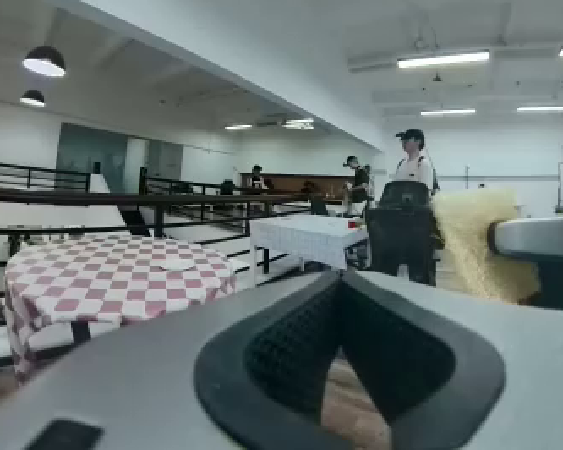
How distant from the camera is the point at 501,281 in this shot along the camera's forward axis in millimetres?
150

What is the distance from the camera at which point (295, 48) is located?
2.751 m

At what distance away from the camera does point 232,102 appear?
6.437 m

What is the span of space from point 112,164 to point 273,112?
14.721ft

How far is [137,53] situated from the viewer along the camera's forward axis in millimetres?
4324

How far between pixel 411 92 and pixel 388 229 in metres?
4.985

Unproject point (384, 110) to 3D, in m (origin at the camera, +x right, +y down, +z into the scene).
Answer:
(2.614, -2.873, 5.692)

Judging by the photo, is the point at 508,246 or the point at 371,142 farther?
the point at 371,142

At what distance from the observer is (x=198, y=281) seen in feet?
3.515

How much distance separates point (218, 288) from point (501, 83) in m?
6.208

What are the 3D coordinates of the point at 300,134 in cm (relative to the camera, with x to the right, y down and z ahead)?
(44.9, -240.0, 653.5)

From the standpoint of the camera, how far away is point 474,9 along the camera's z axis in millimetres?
1955

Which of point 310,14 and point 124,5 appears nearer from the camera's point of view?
point 124,5

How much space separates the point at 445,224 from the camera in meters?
0.170

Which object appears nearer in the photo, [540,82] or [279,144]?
[540,82]

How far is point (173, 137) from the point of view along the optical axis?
6.749 metres

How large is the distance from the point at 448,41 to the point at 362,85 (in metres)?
2.143
